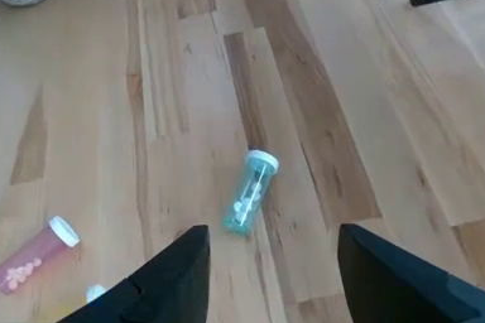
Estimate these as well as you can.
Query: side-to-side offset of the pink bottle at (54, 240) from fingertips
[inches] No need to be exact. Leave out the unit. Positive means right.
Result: -6
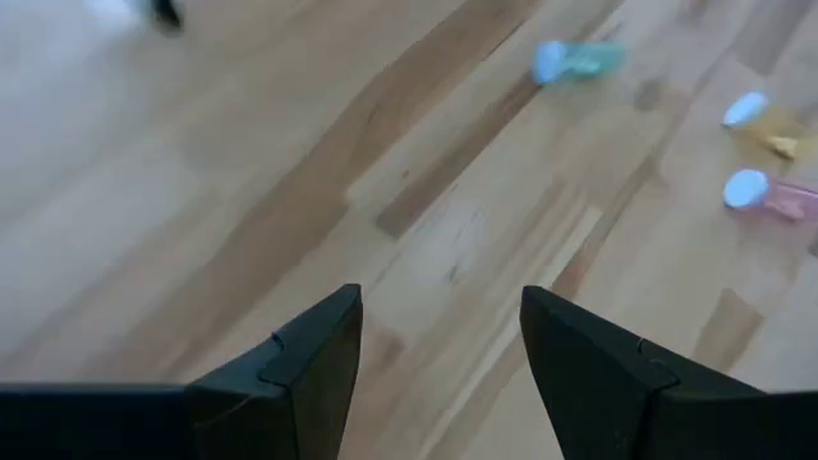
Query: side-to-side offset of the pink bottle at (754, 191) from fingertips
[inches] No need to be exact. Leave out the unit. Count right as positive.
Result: 9
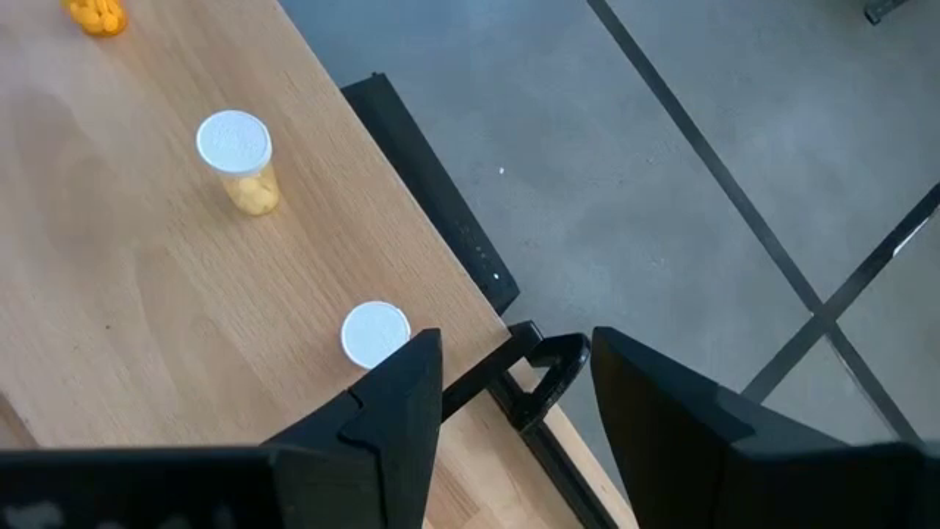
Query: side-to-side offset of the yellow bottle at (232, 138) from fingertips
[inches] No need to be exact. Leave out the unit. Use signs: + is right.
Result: -4
